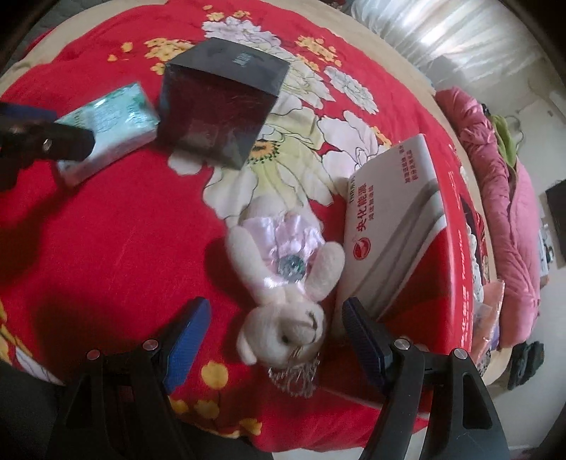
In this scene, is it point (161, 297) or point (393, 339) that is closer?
point (393, 339)

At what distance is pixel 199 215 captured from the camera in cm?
13.3

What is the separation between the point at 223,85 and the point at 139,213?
0.092 meters

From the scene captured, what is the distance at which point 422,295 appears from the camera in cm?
8.9

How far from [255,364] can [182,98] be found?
0.165 meters

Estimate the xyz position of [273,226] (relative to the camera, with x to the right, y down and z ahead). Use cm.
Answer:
(-0.3, -0.9, 12.6)

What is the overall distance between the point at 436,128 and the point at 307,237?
57.4 centimetres

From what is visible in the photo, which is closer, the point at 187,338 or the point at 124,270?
the point at 187,338

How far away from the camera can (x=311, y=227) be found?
13.3cm

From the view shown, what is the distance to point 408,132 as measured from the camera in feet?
1.033

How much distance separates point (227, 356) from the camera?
0.355 feet

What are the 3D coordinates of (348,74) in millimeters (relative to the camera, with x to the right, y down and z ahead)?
(125, -300, 292)

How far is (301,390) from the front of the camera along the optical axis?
95 millimetres

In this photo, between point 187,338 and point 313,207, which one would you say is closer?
point 187,338

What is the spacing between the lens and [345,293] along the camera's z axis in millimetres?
138

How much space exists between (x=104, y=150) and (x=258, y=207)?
0.112 meters

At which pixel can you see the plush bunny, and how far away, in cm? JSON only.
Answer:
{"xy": [287, 283], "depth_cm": 11.3}

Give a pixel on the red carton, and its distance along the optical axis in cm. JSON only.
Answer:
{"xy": [425, 255], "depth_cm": 9.5}

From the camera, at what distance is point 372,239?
13.3 cm
